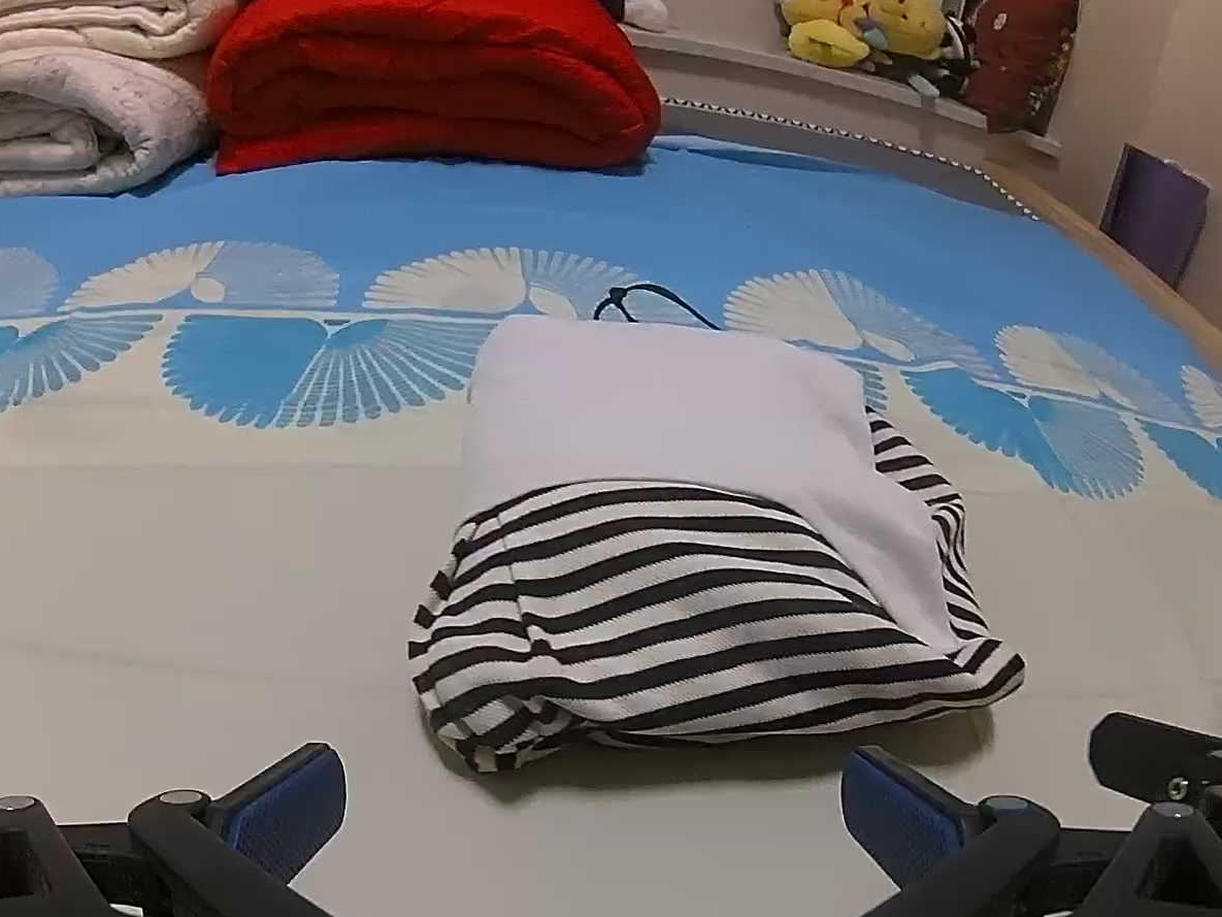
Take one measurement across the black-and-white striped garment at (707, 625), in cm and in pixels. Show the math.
Actual size: about 10.6 cm
Edge pixels: (675, 485), (734, 738)
Size in pixels = sqrt((734 - 675)^2 + (738 - 485)^2) = 260 px
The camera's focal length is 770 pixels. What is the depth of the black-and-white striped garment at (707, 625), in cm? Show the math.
Distance = focal length * actual size / size in pixels = 770 * 10.6 / 260 = 31.4 cm
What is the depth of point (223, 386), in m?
0.48
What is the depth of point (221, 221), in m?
0.69
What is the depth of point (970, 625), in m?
0.34
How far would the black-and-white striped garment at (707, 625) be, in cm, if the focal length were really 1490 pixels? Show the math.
Distance = focal length * actual size / size in pixels = 1490 * 10.6 / 260 = 60.7 cm
